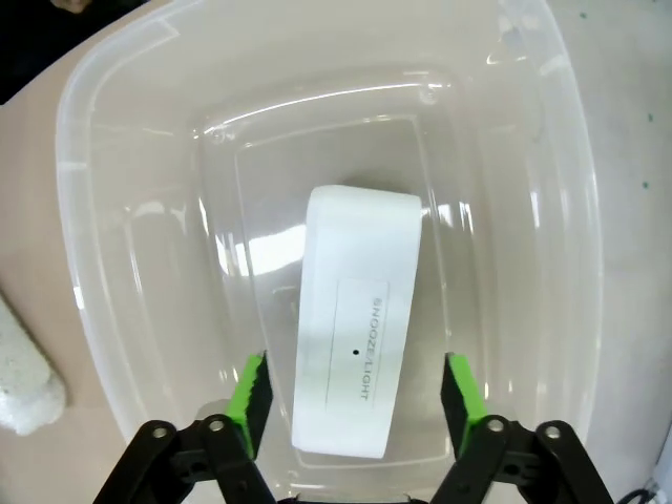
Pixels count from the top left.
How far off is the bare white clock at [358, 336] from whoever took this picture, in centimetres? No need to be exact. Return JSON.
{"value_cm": 16}
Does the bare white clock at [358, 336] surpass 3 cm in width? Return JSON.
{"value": true}
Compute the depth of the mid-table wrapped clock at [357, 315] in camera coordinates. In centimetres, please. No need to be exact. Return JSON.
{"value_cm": 16}
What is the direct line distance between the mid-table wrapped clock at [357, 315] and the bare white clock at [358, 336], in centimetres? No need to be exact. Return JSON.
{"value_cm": 1}
